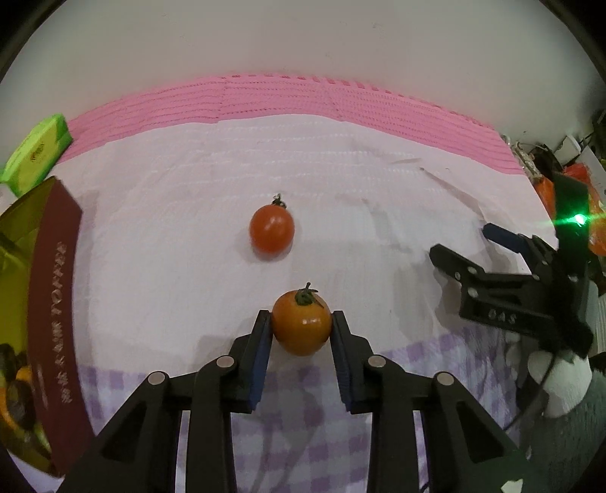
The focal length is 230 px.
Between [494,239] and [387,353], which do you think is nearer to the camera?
[387,353]

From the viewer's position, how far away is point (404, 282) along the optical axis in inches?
6.38

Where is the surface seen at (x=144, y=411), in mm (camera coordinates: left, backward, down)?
(49, -48, 47)

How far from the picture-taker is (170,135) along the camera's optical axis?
20.0cm

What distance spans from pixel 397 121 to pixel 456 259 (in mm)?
236

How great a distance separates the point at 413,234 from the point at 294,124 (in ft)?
0.542

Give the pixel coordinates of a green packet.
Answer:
(36,150)

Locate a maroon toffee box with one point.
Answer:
(53, 303)

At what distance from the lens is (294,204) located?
0.584 ft

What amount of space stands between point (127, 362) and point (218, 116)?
257mm

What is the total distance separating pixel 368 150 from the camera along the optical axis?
0.719 ft

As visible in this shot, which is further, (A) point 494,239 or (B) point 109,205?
(A) point 494,239

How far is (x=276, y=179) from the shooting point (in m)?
0.187

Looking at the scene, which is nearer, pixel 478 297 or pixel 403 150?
pixel 478 297

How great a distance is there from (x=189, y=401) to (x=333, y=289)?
0.113 meters

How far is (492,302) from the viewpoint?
0.347 ft

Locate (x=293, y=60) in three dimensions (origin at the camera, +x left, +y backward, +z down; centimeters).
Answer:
(1.3, -26.8, -30.8)

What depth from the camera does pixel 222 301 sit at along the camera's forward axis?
13.9 cm

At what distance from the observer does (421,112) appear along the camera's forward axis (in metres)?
0.309
